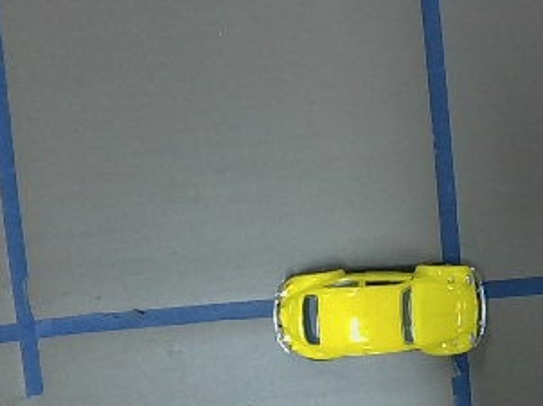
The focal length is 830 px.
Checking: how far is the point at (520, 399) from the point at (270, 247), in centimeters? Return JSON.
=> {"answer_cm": 16}
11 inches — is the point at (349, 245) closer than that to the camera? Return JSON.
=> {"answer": false}
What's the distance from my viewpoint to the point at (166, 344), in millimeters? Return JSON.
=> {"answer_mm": 472}
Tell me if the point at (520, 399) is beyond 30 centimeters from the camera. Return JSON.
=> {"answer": true}
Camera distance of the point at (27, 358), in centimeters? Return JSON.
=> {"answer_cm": 49}
